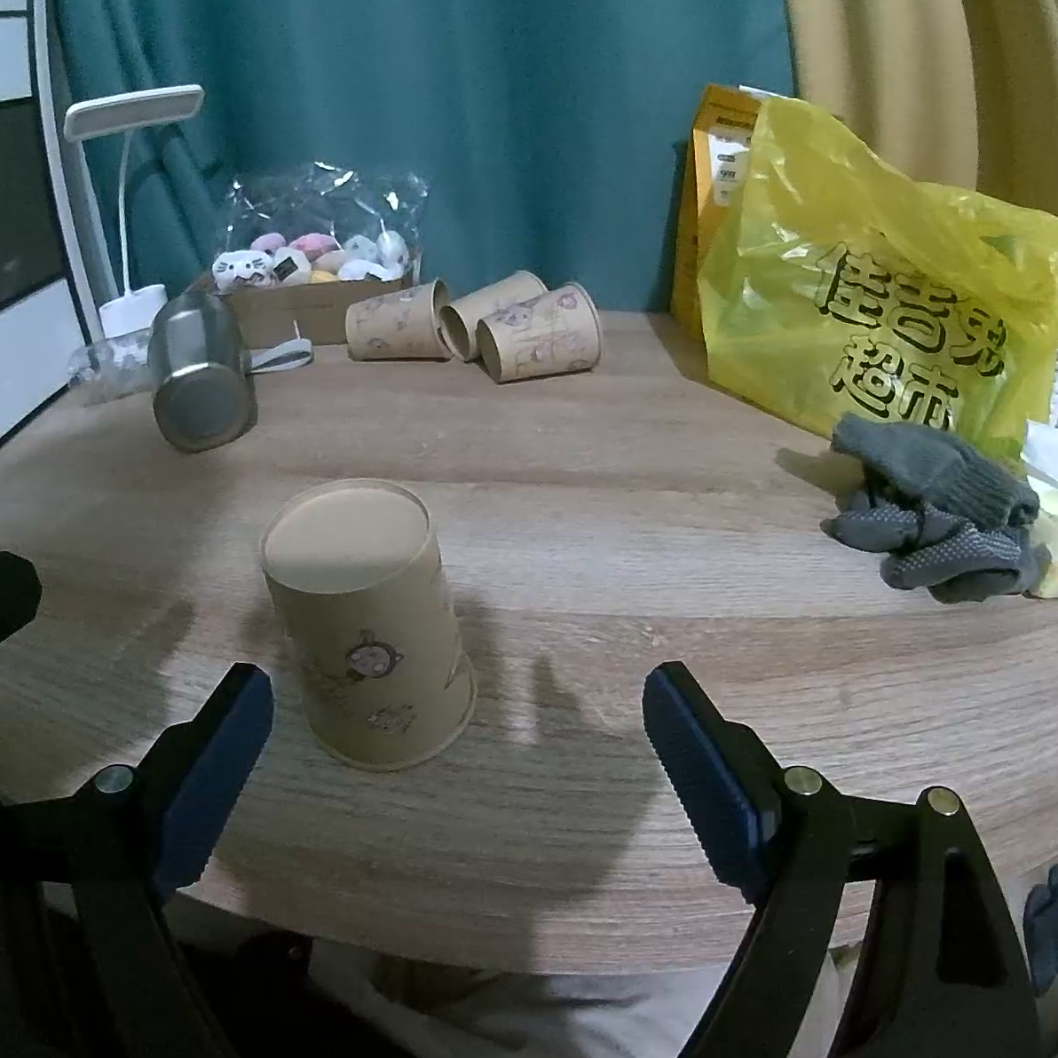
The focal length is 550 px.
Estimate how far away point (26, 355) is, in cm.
44.4
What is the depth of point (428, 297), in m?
0.420
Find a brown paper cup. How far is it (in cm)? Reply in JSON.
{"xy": [368, 620], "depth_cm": 14.7}
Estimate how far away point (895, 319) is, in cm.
27.8
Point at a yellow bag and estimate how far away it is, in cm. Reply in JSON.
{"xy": [883, 291], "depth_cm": 28.2}
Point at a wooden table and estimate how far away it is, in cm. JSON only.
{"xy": [643, 505], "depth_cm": 29.0}
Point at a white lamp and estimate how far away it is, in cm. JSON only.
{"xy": [136, 311], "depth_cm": 53.4}
